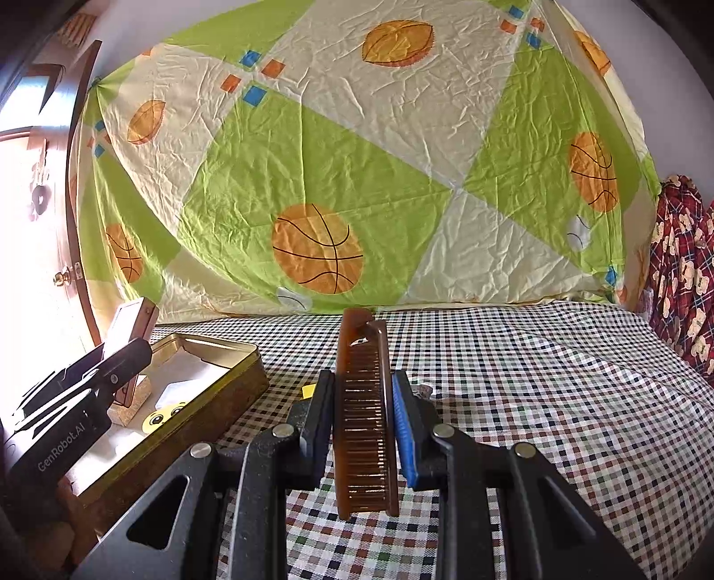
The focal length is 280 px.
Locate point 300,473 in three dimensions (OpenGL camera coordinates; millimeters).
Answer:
(-17, -46, -64)

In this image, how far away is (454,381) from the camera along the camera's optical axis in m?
0.28

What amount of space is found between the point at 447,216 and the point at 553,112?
312 mm

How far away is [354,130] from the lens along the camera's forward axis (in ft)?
1.22

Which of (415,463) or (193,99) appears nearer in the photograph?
(415,463)

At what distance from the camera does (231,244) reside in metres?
0.46

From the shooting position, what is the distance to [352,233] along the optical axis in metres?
0.43

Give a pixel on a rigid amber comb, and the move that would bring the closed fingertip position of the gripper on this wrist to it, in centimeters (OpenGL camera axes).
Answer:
(364, 415), offset (0.1, -0.6, 2.6)

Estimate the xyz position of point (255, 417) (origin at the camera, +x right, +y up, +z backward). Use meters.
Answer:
(-0.109, -0.114, -0.254)

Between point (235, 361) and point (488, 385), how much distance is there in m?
0.31

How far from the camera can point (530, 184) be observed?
36.4cm

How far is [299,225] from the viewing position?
0.43m

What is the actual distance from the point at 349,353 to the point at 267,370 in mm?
259

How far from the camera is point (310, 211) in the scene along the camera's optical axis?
423 mm

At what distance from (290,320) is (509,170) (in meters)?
0.48

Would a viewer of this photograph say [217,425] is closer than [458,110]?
Yes

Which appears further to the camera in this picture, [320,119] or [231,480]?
[320,119]

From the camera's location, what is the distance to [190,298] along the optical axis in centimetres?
52.4
